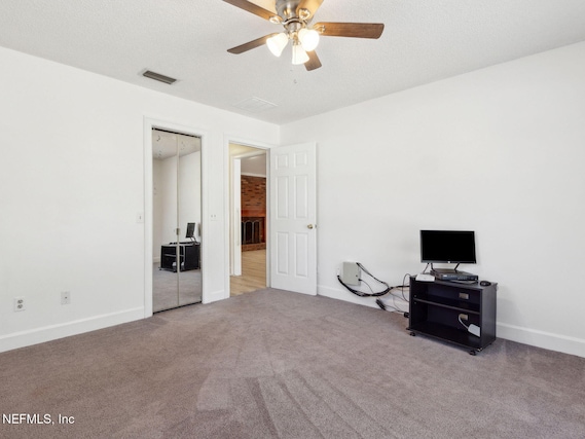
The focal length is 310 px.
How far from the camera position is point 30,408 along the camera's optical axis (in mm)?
1800

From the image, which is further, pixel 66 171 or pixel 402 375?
pixel 66 171

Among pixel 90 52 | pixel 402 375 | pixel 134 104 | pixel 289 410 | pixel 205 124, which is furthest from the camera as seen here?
pixel 205 124

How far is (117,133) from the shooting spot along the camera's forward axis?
126 inches

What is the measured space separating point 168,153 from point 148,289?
5.19 ft

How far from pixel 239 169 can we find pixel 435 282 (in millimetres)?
3924

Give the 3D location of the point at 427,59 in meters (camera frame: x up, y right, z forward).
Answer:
(1.46, 1.22, 2.81)

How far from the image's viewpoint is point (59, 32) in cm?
236

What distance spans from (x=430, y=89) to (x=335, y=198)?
168cm

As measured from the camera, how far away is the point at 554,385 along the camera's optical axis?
2078 mm

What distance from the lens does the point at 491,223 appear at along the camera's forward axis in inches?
116

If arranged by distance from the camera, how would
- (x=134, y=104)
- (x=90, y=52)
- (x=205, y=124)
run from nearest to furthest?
(x=90, y=52) → (x=134, y=104) → (x=205, y=124)

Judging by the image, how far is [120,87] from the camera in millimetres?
3220

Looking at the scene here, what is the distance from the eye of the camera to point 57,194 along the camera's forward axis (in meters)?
2.82

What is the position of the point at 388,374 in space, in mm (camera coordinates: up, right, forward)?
(-1103, 678, 2196)

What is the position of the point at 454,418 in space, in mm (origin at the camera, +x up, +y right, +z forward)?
(-1115, 907, 1731)

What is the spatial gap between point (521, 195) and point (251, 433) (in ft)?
9.47

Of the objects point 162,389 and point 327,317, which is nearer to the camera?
point 162,389

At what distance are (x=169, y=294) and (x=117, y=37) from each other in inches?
105

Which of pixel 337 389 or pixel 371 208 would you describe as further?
pixel 371 208

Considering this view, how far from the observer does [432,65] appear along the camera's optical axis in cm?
293

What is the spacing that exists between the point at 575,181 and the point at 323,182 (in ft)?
8.57

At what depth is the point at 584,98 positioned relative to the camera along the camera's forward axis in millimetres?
2519
